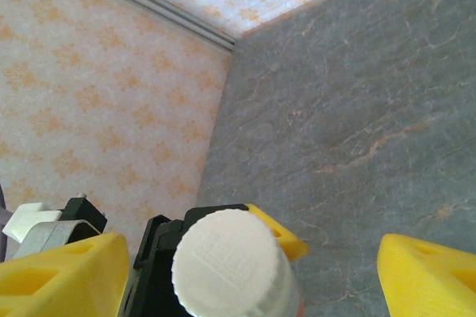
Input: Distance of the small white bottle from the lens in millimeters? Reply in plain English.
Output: The depth of the small white bottle is 109 millimetres.
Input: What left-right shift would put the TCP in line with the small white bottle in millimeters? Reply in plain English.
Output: In the left-right direction, the small white bottle is displaced from the claw by 7 millimetres to the left.
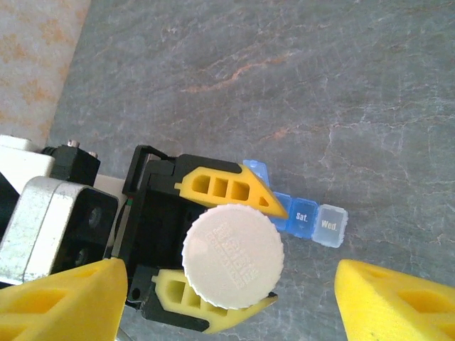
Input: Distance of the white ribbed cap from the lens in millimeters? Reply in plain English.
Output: The depth of the white ribbed cap is 109 millimetres.
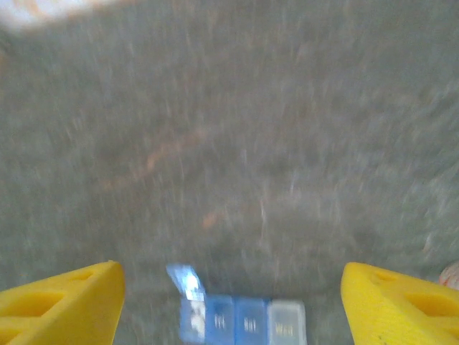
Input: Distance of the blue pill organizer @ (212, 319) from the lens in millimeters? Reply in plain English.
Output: The depth of the blue pill organizer @ (212, 319) is 249 millimetres.
